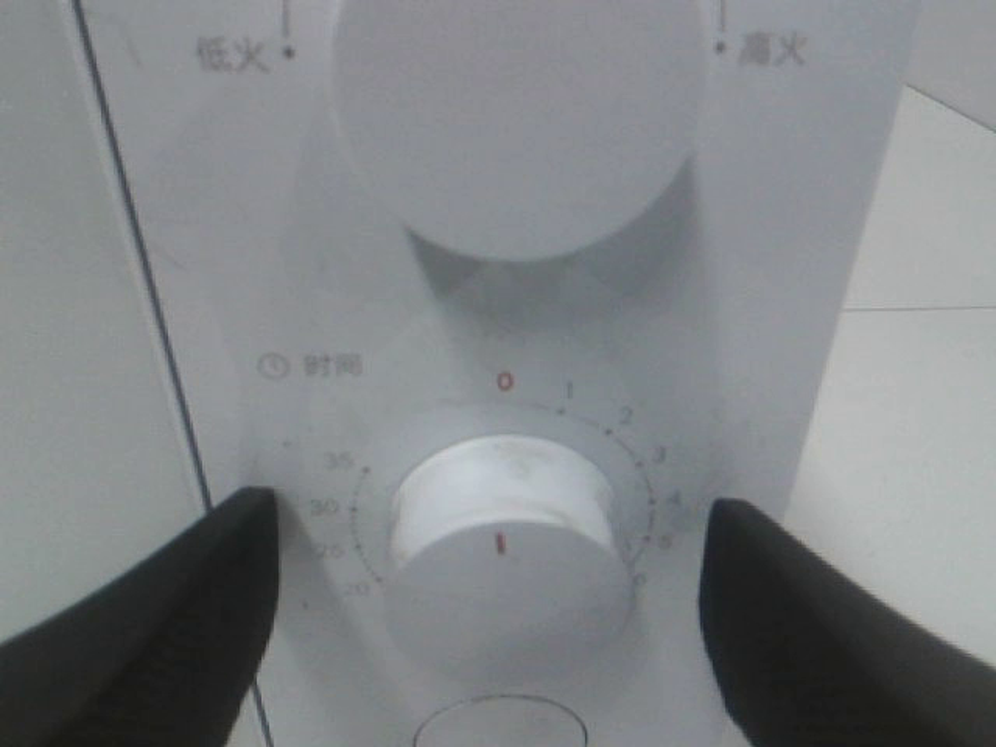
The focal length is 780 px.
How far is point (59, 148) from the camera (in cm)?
9.2
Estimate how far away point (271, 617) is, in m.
0.112
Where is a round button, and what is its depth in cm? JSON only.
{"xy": [517, 128], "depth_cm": 7.7}
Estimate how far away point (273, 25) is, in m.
0.086
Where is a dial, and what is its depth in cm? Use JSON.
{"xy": [509, 584], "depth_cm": 11.0}
